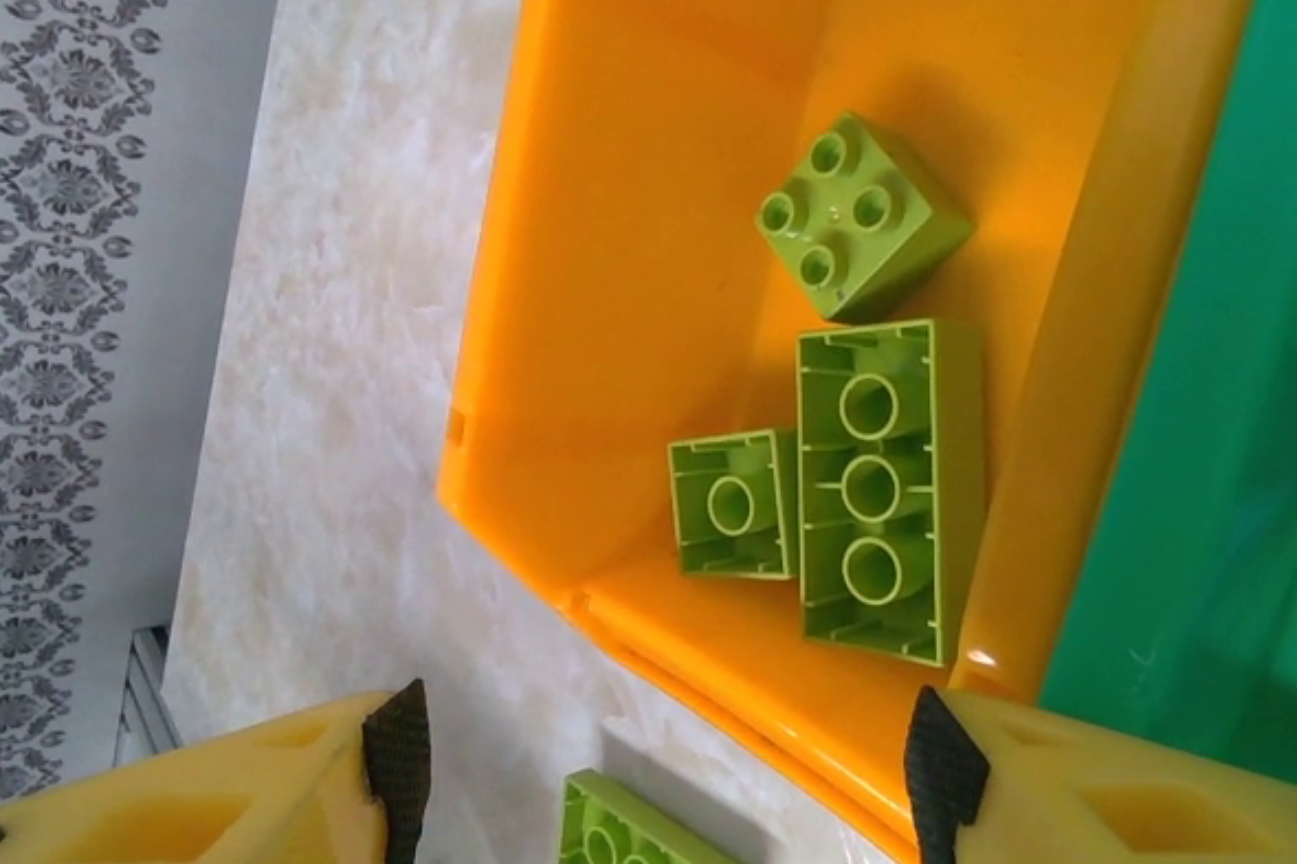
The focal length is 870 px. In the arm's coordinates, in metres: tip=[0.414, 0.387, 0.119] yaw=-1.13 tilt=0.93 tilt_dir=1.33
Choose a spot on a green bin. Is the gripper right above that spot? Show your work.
Green bin: pixel (1212, 421)
Spot straight below the gripper: (1051, 619)
Gap right in the image ≈ 0.047 m
Gap up in the image ≈ 0.032 m
Image right, in the arm's axes = (cos(yaw), sin(yaw)) = (cos(-1.13), sin(-1.13)) = (0.427, -0.904)
Image up, in the arm's axes = (-sin(yaw), cos(yaw)) = (0.904, 0.427)
Move = gap right × image right + gap up × image up = 0.047 × (0.427, -0.904) + 0.032 × (0.904, 0.427) = (0.049, -0.029) m
New position = tip + move = (0.414, 0.387) + (0.049, -0.029) = (0.463, 0.358) m
Distance to move = √(0.049² + (-0.029)²) = 0.057 m
Lined up (within 0.02 m)? 0.057 ≥ 0.02, so no
